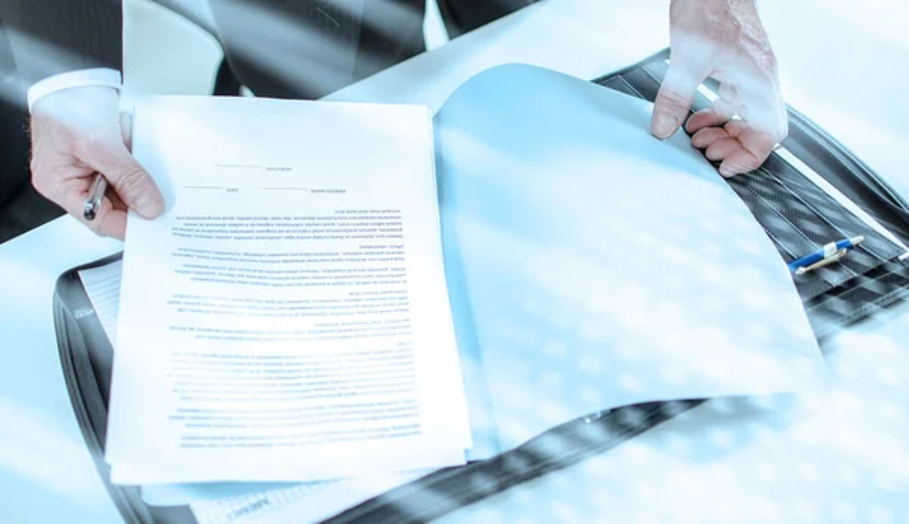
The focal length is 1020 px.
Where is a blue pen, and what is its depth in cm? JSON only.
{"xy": [824, 255], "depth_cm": 77.7}
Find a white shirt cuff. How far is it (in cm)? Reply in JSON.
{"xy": [74, 82], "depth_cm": 80.1}
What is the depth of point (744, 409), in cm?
74.1
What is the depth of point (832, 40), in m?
1.058
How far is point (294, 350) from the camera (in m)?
0.673
